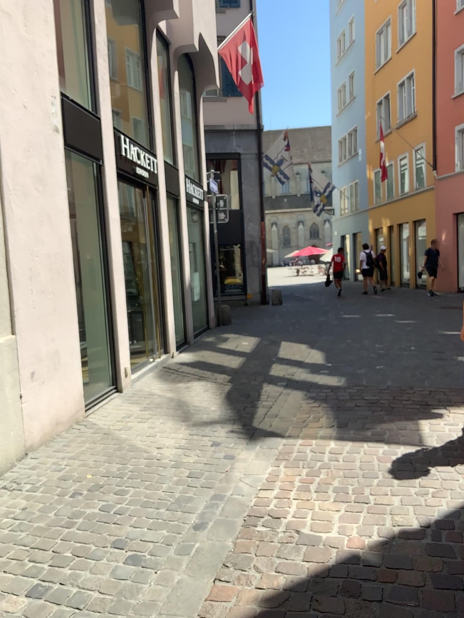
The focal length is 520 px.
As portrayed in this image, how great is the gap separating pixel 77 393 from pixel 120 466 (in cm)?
121

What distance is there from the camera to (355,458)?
336cm

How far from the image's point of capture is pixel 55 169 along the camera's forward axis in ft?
13.6

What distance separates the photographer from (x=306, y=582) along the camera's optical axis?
2141 mm

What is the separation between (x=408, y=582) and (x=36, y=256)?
10.3ft

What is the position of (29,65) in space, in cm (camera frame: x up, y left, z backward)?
(176, 148, -378)

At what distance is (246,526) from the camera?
2635 mm

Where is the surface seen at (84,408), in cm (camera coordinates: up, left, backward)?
(-93, 137, -480)

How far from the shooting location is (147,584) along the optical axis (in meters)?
2.21

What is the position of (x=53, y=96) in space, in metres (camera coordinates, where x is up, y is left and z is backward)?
(1.70, 1.45, -4.20)

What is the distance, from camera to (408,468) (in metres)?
3.13

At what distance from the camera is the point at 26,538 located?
258cm

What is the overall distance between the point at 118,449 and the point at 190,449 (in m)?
0.53

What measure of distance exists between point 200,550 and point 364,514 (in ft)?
2.80

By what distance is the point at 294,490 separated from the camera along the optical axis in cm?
299

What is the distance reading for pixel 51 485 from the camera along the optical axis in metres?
3.19

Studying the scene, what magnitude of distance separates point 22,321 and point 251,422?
193cm

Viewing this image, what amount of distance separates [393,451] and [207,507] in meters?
1.33
